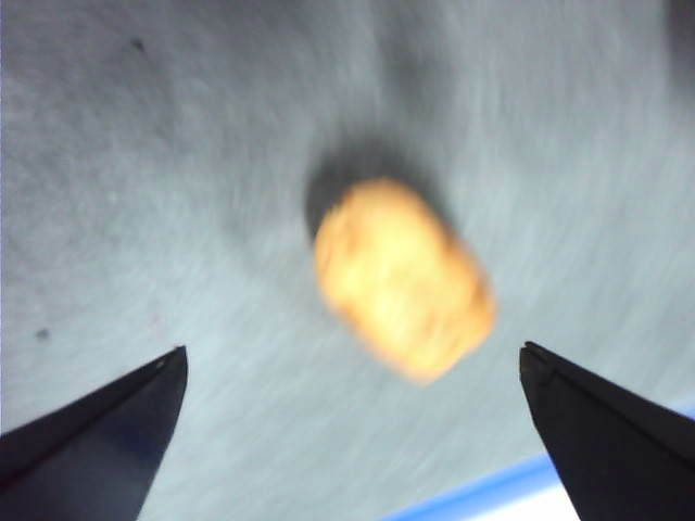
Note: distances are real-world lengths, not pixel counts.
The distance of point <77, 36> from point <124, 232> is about 7.7 cm.
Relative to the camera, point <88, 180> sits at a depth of 19.9 cm.
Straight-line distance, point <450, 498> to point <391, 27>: 25.4 cm.
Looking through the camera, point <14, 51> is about 18.4 cm away.
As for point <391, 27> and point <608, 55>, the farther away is point <608, 55>.
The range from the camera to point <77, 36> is 18.8 cm.
